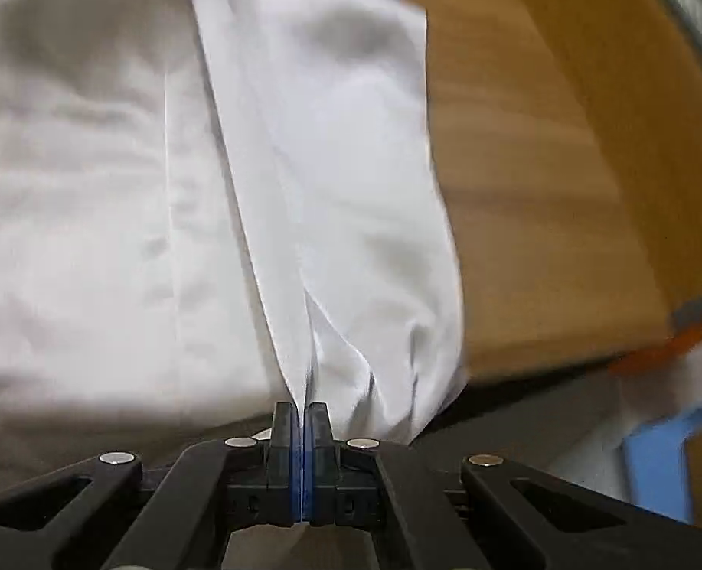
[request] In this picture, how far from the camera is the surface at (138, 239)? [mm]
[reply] roughly 226 mm
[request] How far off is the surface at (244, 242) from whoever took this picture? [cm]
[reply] roughly 24.6 cm
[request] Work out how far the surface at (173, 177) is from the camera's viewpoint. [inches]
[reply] roughly 9.6 in
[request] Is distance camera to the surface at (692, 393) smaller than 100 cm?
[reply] yes
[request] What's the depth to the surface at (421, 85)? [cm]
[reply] roughly 32.7 cm
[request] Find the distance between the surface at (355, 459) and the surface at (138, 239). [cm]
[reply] roughly 16.8 cm
